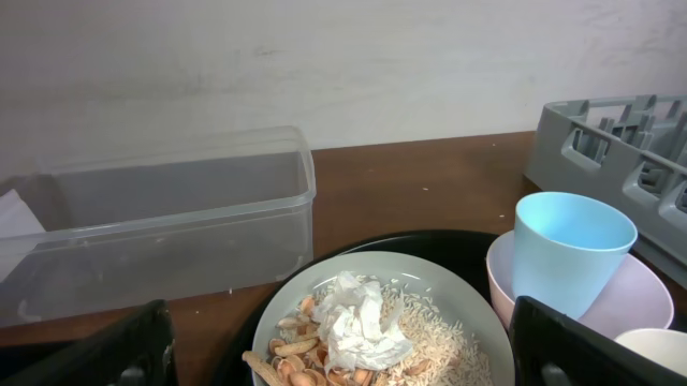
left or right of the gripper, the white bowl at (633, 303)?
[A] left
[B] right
[B]
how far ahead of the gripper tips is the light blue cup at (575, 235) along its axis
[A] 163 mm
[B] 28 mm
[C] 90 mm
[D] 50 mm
[A]
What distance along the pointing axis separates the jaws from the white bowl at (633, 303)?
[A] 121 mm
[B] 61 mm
[A]
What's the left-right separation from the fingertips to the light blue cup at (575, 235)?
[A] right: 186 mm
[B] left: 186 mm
[A]
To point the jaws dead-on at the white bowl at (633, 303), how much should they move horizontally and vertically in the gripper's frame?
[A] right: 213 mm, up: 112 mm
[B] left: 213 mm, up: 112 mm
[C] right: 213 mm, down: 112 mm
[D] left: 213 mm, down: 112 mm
[C]
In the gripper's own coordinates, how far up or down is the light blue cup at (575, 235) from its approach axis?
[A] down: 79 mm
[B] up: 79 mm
[A]
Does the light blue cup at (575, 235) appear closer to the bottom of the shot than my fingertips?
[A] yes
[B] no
[B]
